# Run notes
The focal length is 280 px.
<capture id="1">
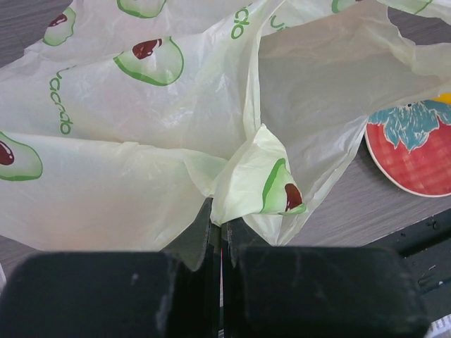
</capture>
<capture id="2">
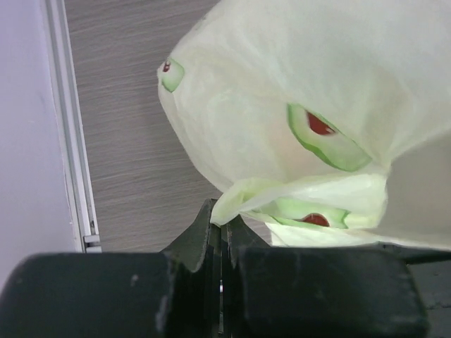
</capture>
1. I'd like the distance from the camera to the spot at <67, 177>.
In this image, the depth of the spot at <67, 177> is roughly 44.7 cm.
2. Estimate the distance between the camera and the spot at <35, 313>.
The picture puts the spot at <35, 313> at a depth of 3.0 cm.
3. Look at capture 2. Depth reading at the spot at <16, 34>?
The range from the camera to the spot at <16, 34> is 40.7 cm.
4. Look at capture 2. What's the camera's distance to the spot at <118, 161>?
The spot at <118, 161> sits 40.5 cm from the camera.
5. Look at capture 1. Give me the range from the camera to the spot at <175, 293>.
From the lens, the spot at <175, 293> is about 3.7 cm away.
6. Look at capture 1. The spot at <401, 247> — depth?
By my estimate, the spot at <401, 247> is 42.6 cm from the camera.
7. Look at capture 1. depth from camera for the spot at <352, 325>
The estimated depth of the spot at <352, 325> from the camera is 2.9 cm.
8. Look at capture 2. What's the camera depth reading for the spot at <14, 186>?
The range from the camera to the spot at <14, 186> is 36.9 cm.
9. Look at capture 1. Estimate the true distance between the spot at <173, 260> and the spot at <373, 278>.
The direct distance between the spot at <173, 260> and the spot at <373, 278> works out to 2.4 cm.
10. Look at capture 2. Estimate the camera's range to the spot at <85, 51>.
The depth of the spot at <85, 51> is 41.0 cm.
